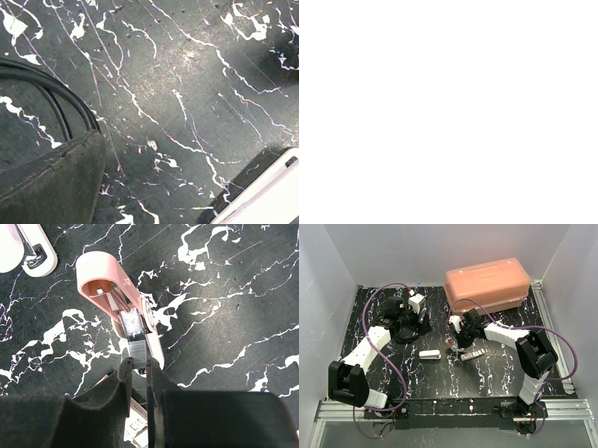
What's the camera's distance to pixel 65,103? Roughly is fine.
0.31 m

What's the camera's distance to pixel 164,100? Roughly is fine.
0.31 m

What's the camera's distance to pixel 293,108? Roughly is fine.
0.31 m

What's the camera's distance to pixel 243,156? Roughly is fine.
0.30 m

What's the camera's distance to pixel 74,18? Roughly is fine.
0.31 m

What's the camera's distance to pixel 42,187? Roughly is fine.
0.10 m

